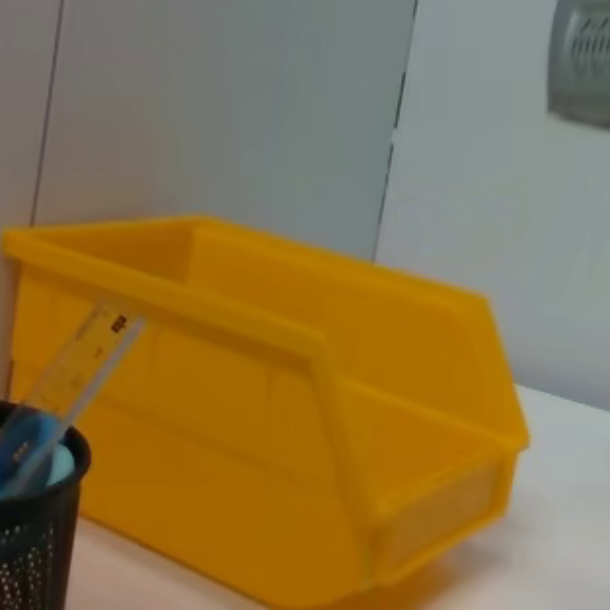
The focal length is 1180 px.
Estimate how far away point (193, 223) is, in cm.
64.1
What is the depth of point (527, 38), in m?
0.868
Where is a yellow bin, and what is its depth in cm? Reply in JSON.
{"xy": [273, 398], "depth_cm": 46.4}
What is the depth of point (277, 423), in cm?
46.4
